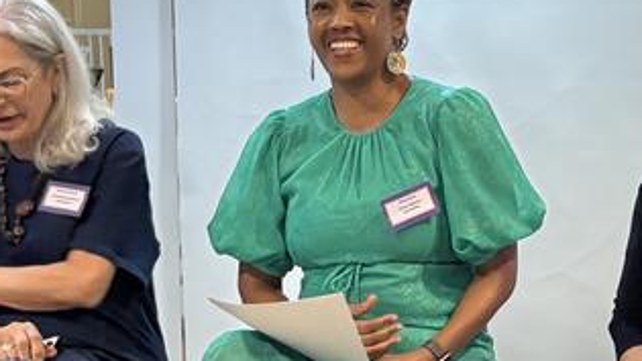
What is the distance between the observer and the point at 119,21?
3.38 metres

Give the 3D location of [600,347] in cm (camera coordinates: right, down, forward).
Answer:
(67, 40, 327)

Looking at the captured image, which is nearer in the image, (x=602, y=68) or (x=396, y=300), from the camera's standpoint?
(x=396, y=300)

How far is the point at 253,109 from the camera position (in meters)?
3.34

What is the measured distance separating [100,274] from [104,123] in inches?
13.4

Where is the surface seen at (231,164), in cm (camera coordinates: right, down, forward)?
(-23, -4, 338)

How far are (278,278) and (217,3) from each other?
3.10 ft

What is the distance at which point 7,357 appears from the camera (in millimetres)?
2362

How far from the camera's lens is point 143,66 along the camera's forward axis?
3383mm

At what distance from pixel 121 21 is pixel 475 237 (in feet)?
4.40

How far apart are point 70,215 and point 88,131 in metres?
0.18

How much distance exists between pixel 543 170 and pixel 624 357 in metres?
0.95

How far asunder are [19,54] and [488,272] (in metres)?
0.98

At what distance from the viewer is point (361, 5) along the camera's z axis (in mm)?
2493

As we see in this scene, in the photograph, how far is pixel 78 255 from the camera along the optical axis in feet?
8.10

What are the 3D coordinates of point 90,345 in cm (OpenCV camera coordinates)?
(-44, 32, 250)

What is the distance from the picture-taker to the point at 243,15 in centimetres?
332

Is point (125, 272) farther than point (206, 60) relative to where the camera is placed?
No

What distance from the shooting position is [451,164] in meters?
2.47

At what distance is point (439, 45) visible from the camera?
324cm
